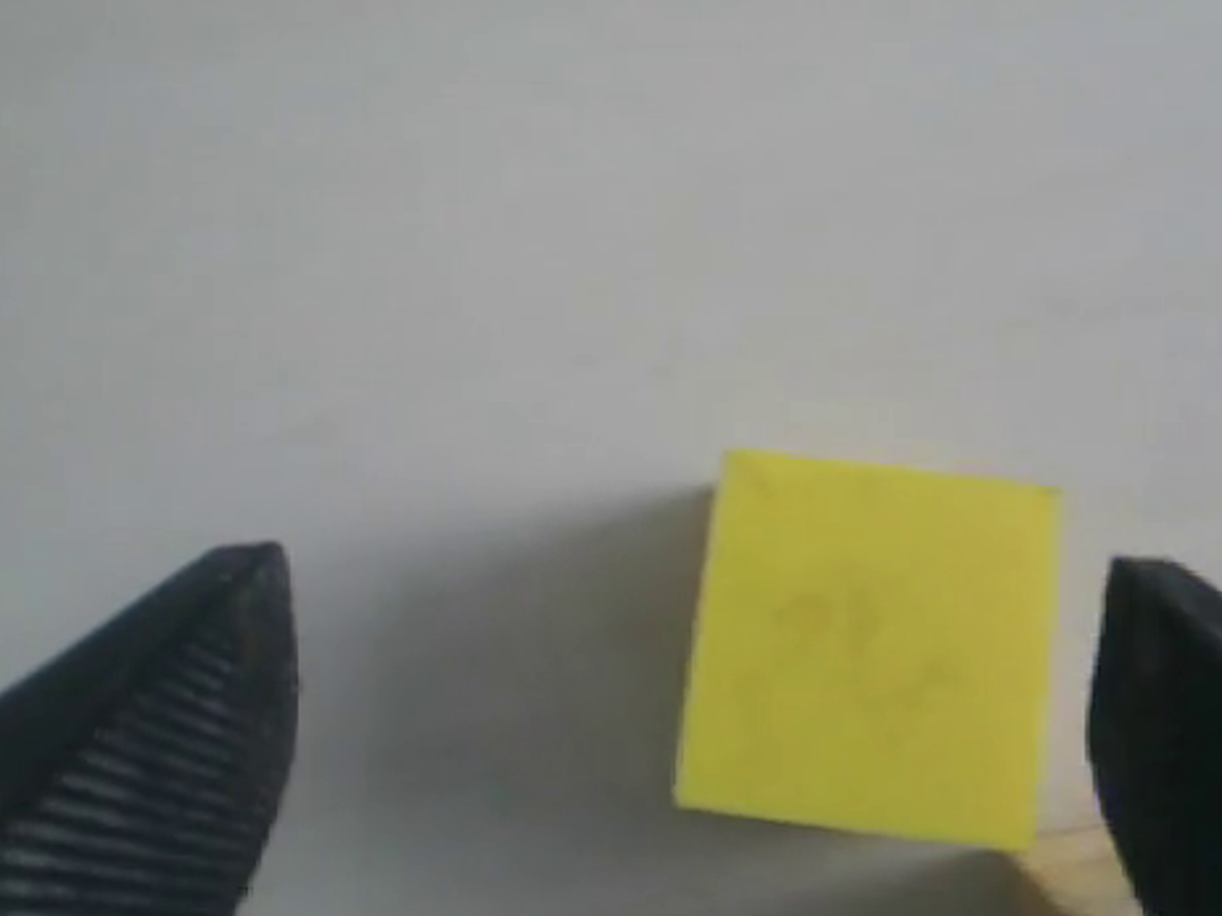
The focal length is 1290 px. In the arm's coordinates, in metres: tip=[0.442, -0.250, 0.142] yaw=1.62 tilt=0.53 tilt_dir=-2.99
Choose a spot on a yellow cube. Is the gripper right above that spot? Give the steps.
Yellow cube: pixel (877, 597)
Spot straight below the gripper: (739, 590)
Gap right in the picture ~ 0.023 m
Gap up in the picture ~ -0.001 m
Picture right, in the arm's axes = (cos(yaw), sin(yaw)) = (cos(1.62), sin(1.62)) = (-0.049, 0.999)
Picture up, in the arm's axes = (-sin(yaw), cos(yaw)) = (-0.999, -0.049)
Move = gap right * picture right + gap up * picture up = 0.023 * (-0.049, 0.999) + (-0.001) * (-0.999, -0.049) = (0.000, 0.023) m
Goal = tip + move = (0.442, -0.250) + (0.000, 0.023) = (0.442, -0.227) m
Distance to move = sqrt(0.000**2 + 0.023**2) = 0.023 m
Lined up (within 0.02 m)? 0.023 >= 0.02, so no
